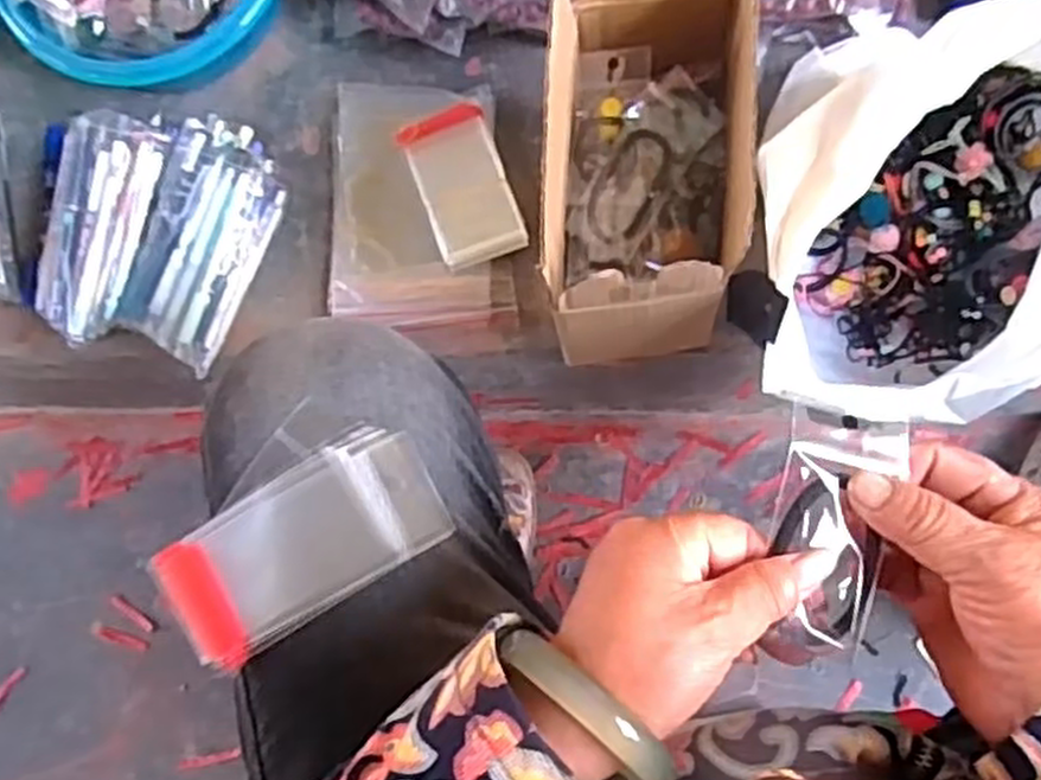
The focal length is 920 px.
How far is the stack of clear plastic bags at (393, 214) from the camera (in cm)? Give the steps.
Edge pixels: (418, 85), (418, 330)
Physical span ≈ 18.5 cm
Span in the image = 330 - 85 = 245 px
Depth = focal length × physical span / span in the image = 920 × 18.5 / 245 = 69.5 cm
